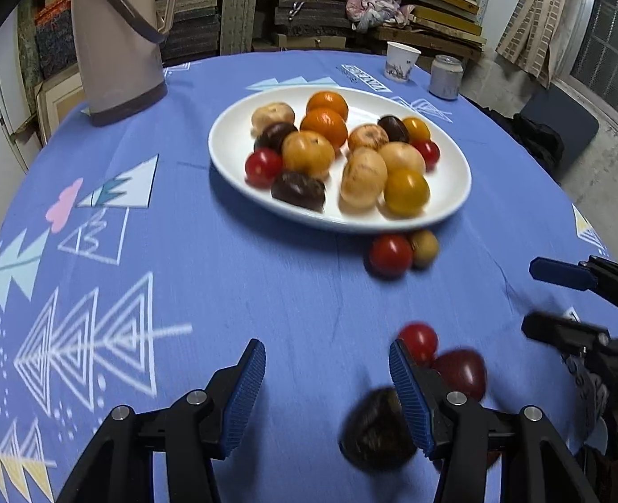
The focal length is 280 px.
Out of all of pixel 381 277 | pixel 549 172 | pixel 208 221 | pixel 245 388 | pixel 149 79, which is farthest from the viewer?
pixel 549 172

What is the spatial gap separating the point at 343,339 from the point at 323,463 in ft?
0.250

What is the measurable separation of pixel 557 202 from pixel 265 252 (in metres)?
0.431

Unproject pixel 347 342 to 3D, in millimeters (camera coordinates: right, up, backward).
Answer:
(23, -55, -160)

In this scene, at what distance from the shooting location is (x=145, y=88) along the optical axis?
34.1 centimetres

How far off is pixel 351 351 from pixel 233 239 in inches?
4.60

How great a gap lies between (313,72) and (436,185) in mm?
381

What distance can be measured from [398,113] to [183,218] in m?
0.282

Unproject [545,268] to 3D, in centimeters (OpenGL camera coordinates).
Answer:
(17.4, -0.9, -14.8)

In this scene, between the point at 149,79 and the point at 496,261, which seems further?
the point at 149,79

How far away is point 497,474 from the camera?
0.099 meters

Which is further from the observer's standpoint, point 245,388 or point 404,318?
point 404,318

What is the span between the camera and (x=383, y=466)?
10.2 centimetres

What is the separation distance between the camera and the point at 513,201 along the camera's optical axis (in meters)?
0.268

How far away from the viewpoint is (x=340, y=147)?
24.7 cm

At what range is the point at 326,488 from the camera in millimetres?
105

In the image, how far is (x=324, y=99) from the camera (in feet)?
0.833

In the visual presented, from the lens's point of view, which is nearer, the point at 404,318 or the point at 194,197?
the point at 404,318

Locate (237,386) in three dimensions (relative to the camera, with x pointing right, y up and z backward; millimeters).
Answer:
(-25, -45, -82)

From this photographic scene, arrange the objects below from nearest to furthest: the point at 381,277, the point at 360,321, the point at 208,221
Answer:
the point at 360,321
the point at 381,277
the point at 208,221

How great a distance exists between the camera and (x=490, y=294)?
0.186m

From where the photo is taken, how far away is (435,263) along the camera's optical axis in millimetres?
200

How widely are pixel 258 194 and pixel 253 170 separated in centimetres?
3.8
